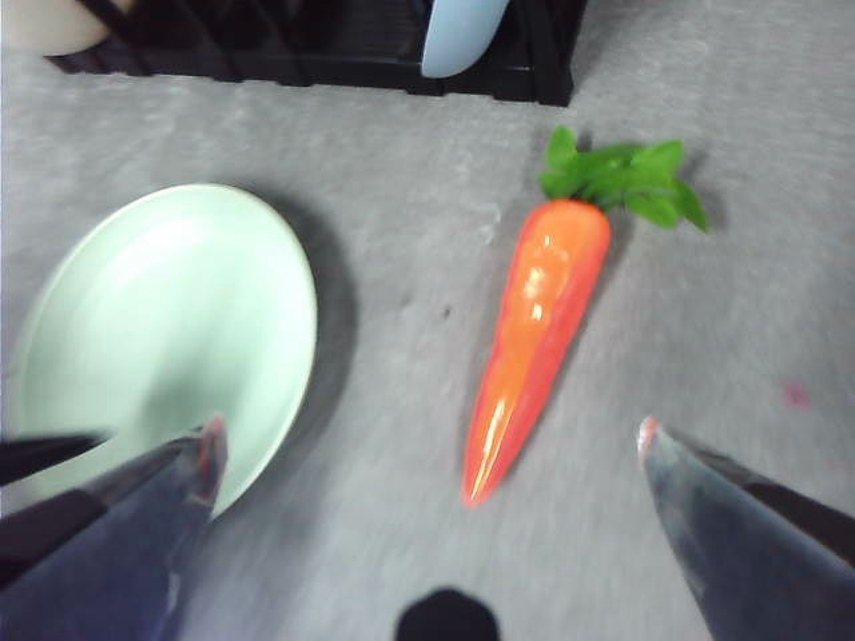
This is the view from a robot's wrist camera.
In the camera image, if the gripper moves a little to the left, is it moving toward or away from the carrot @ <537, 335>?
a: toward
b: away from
b
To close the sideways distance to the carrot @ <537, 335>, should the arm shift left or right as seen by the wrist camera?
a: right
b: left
a
